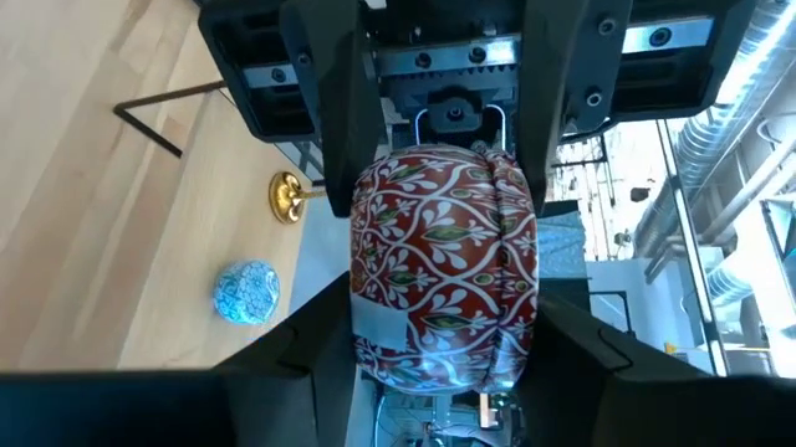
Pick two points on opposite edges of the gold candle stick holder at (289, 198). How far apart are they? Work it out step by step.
Real size ≈ 5.4 cm
Opposite edges: (275, 177), (304, 208)
Size in pixels = √((304 - 275)² + (208 - 177)²) = 42 px
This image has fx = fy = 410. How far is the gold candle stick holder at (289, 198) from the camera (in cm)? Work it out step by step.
Distance from the camera = focal length · real size / size in pixels = 410 · 5.4 / 42 = 52.7 cm
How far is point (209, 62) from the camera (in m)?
0.605
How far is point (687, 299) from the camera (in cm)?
410.2
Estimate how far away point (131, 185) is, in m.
0.472
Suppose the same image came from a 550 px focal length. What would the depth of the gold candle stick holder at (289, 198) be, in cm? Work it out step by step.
Distance from the camera = focal length · real size / size in pixels = 550 · 5.4 / 42 = 70.7 cm
